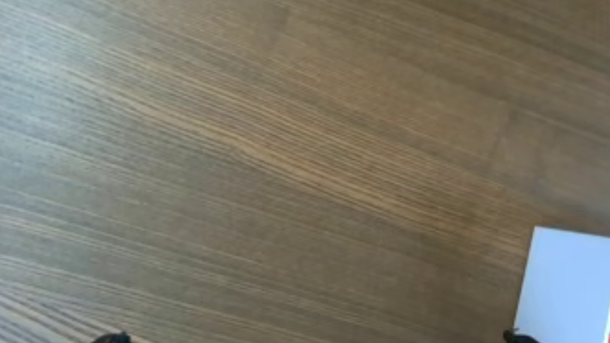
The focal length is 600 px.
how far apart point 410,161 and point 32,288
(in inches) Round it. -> 10 in
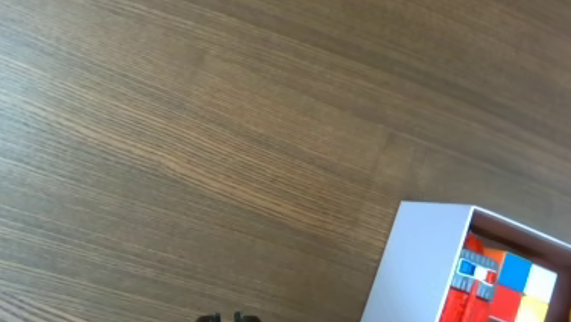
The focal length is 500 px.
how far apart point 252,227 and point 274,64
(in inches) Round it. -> 5 in
